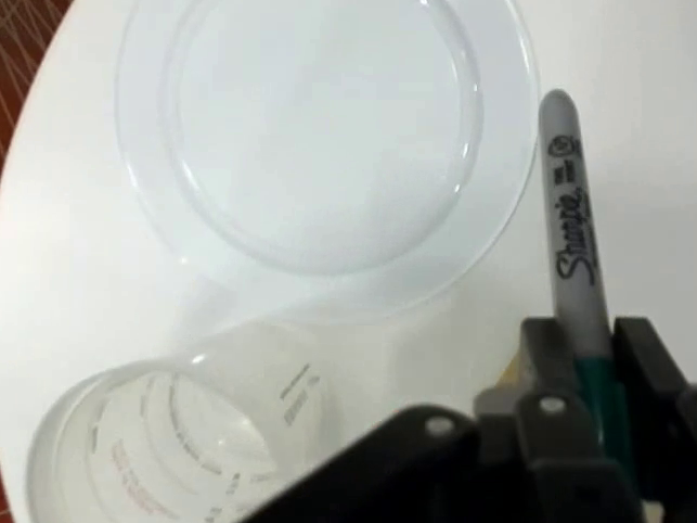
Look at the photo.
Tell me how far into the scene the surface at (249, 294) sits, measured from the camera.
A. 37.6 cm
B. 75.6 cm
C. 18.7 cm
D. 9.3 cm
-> A
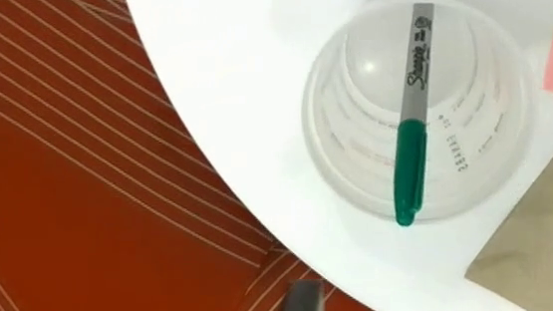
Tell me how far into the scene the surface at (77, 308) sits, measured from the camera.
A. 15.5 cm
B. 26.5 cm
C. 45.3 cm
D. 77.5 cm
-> D
